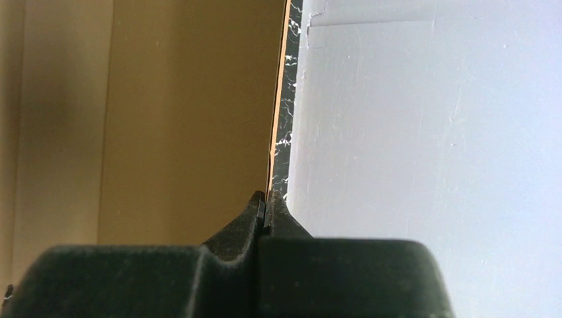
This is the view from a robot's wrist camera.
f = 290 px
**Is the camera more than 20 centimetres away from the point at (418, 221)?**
Yes

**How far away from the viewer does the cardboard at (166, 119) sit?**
22.5 centimetres

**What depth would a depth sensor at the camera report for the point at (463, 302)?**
48.3 centimetres

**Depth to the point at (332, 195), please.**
58.5 centimetres

